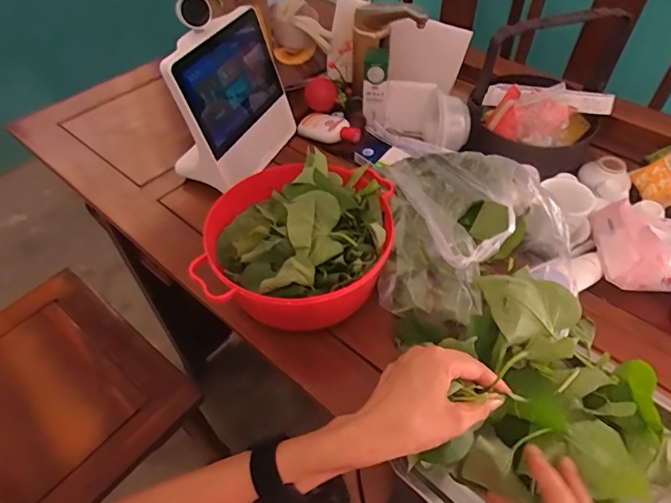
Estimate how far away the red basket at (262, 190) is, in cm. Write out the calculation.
Edges: (190, 262), (386, 261)
Real size ~ 22.9 cm
Apparent size = sqrt((386 - 190)**2 + (262 - 261)**2) = 196 px
Focal length ~ 460 px
Depth = focal length * real size / apparent size = 460 * 22.9 / 196 = 53.7 cm
